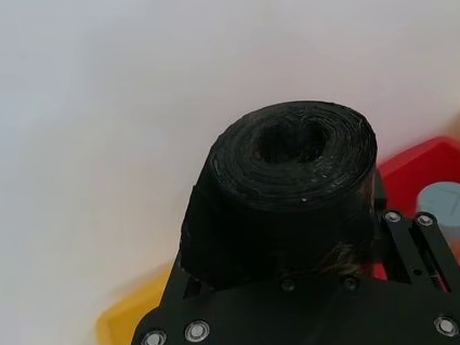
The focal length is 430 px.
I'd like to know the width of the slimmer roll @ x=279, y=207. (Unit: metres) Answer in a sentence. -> Width-wise, the slimmer roll @ x=279, y=207 comes in at 0.05 metres.
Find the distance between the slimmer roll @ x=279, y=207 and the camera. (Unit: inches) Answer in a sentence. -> The slimmer roll @ x=279, y=207 has a depth from the camera of 4 inches.
